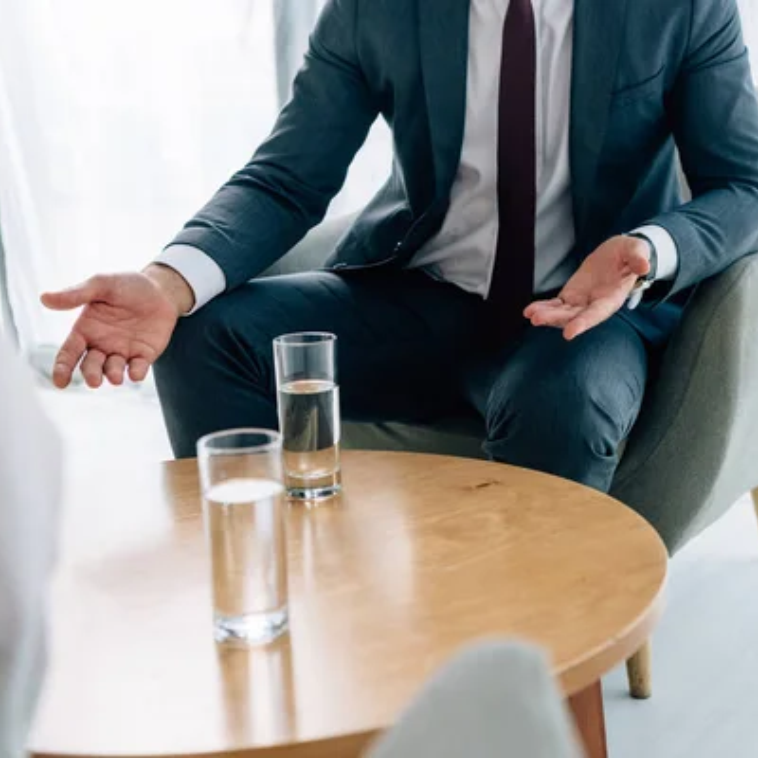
> Could you tell me the width of the glass of water at [245, 533]?
6 cm
> how big is the glass of water at [245, 533] lengthwise
17 cm
> Can you tell how far the gray armchair at [724, 343] is from the camera?
227 cm
